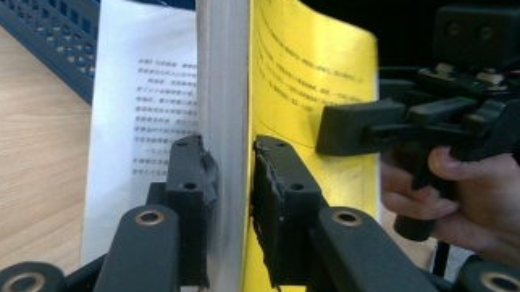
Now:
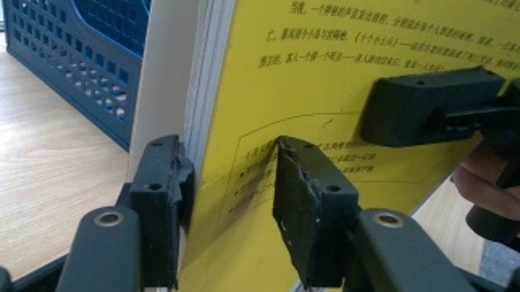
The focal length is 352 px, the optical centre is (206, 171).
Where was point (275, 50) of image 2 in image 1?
moved
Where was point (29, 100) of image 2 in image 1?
[6, 62]
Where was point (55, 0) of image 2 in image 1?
out of view
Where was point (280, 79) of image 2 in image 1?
moved
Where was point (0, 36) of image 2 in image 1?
out of view
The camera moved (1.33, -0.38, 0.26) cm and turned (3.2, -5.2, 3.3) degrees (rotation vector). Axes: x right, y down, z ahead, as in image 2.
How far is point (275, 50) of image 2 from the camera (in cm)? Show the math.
In image 1: it moved, so can't triangulate
Depth by eye ~ 9.9 cm
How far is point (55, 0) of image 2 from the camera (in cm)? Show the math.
In image 1: out of view, so can't triangulate
Depth by eye ~ 33.1 cm
